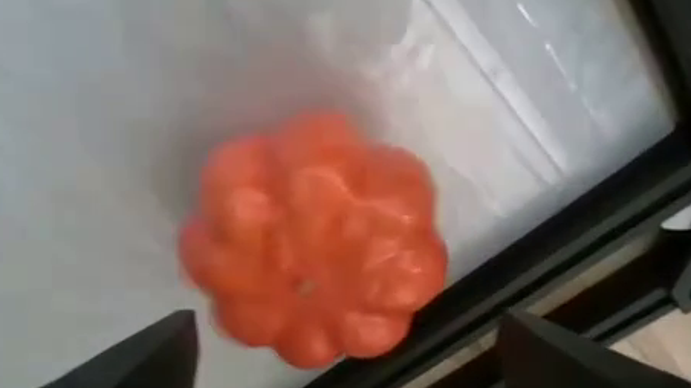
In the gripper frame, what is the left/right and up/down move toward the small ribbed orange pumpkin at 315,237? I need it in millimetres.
7 mm left; 12 mm up

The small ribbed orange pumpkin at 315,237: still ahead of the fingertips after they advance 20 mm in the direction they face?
Yep

